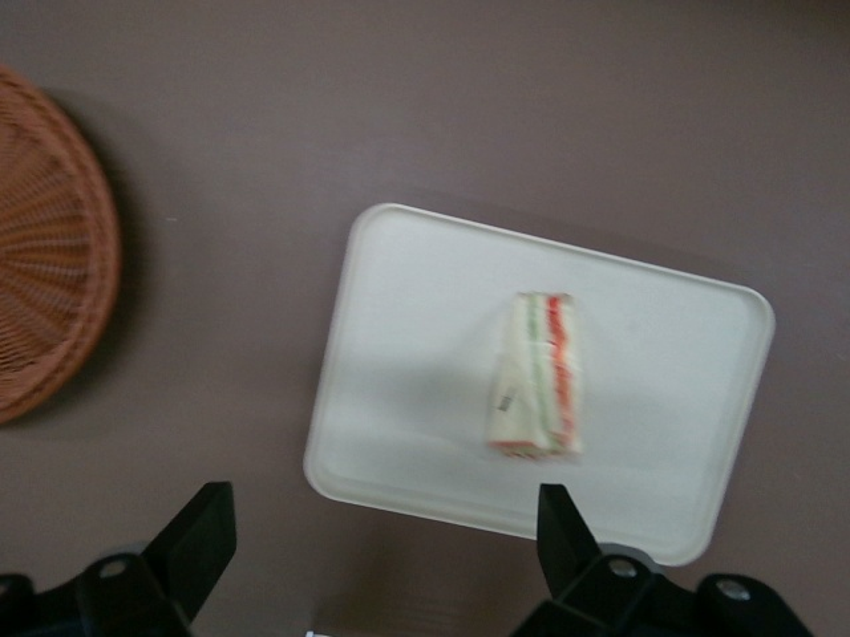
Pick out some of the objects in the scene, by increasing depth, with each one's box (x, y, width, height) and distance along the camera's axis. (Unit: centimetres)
1. brown wicker basket: [0, 65, 120, 358]; 42.3 cm
2. wrapped sandwich: [487, 293, 95, 165]; 44.3 cm
3. white plastic tray: [305, 204, 469, 360]; 46.6 cm

